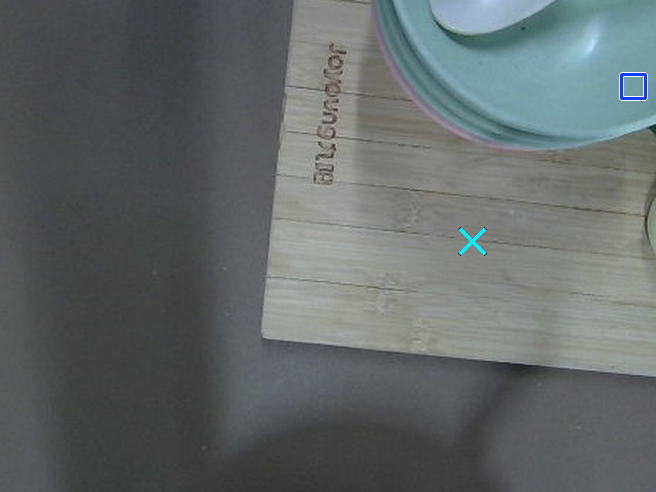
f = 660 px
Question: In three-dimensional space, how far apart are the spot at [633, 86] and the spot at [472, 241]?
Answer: 0.118 m

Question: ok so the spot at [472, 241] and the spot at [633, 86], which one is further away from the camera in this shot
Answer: the spot at [472, 241]

